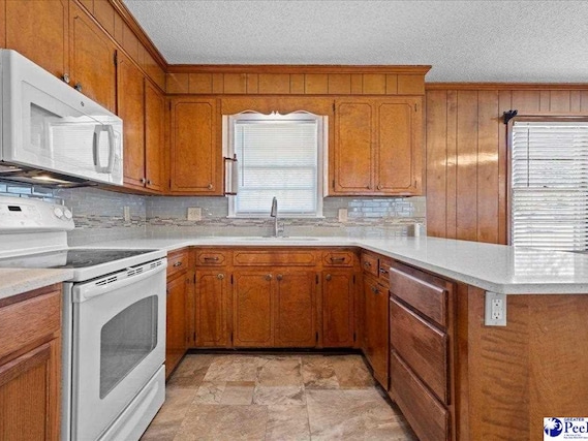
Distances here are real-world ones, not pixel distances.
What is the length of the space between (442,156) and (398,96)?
861mm

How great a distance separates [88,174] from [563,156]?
428 cm

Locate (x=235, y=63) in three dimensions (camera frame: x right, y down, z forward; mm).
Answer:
(-513, -1360, 3041)

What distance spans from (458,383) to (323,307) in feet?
5.12

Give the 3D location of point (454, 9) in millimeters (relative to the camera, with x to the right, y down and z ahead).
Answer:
(1036, -1368, 2328)

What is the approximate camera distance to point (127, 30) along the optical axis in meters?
2.35

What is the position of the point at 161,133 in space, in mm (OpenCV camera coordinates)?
(-1148, -752, 3020)

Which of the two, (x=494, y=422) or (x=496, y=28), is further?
(x=496, y=28)

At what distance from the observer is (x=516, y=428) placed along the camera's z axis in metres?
1.15

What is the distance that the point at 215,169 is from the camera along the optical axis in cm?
312

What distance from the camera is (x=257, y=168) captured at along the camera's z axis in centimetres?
336

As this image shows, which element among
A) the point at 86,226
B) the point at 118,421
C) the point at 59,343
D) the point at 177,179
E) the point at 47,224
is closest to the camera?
the point at 59,343

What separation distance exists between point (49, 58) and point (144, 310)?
125 centimetres

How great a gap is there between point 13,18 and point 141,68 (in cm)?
129

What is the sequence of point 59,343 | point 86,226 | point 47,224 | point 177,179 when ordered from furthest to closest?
point 177,179 → point 86,226 → point 47,224 → point 59,343

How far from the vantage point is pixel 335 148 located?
3.15 m

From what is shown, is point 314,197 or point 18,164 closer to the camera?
point 18,164

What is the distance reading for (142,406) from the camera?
5.53ft

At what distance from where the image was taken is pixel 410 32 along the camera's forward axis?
259 centimetres

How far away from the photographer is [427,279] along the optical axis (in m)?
1.50

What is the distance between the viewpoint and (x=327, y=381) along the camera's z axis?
2.34m

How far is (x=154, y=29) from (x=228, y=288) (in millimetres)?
1980

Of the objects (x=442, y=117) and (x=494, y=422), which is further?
(x=442, y=117)
